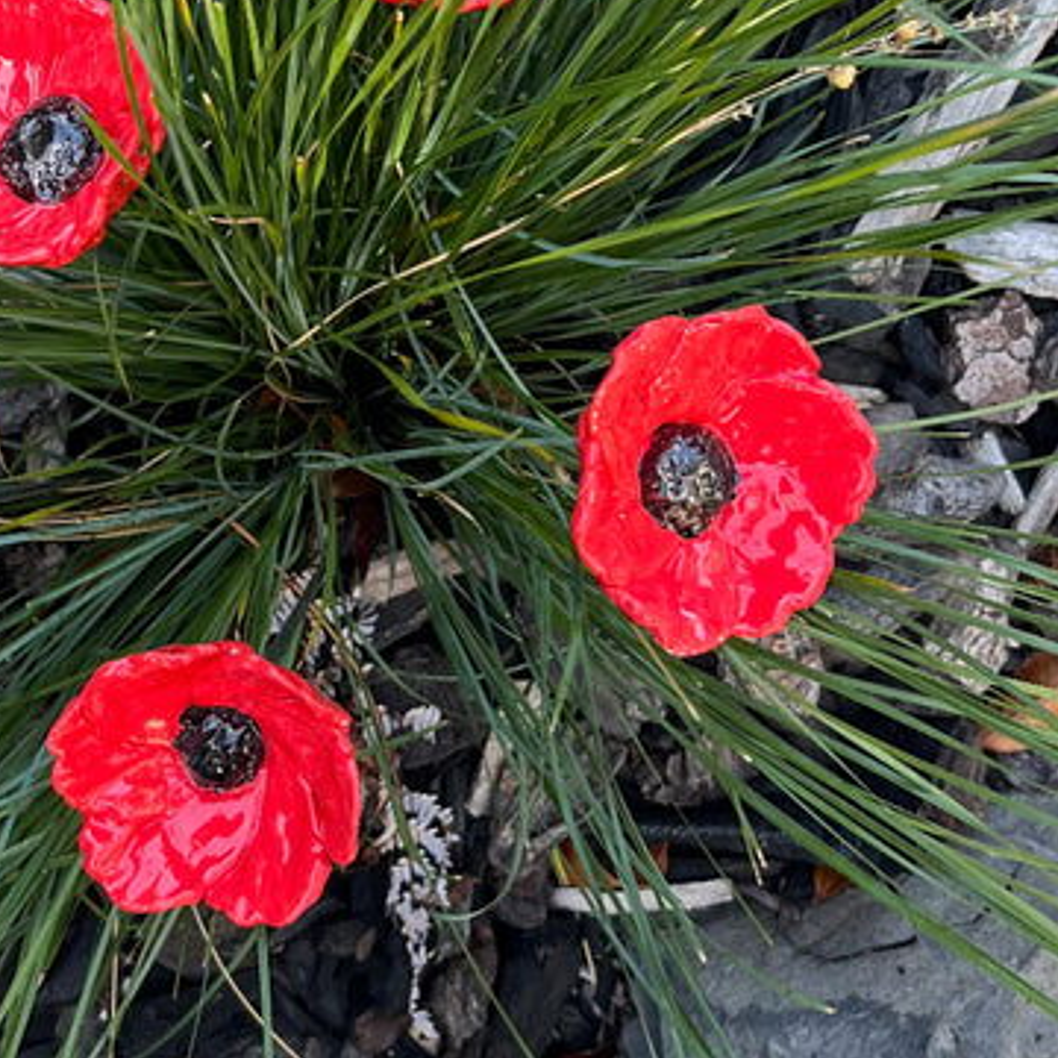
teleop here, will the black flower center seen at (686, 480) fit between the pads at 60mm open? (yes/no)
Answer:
Yes.
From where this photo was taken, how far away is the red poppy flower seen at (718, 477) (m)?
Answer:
0.576
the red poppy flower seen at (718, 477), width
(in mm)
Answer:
81
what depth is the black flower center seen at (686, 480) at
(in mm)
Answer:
574
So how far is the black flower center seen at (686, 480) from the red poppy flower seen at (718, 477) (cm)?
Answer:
0.8
